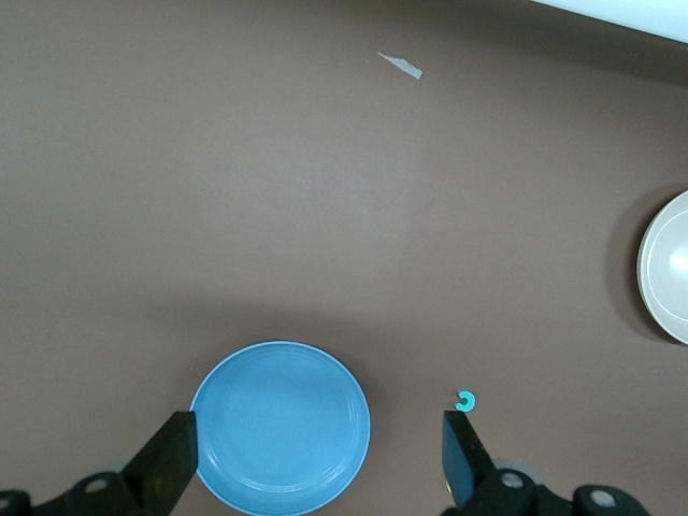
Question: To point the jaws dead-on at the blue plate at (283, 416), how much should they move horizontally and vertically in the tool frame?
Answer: left 6.3cm, then down 13.9cm

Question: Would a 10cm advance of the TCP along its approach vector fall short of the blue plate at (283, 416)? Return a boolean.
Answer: true

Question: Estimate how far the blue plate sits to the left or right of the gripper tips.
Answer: left 6.3cm

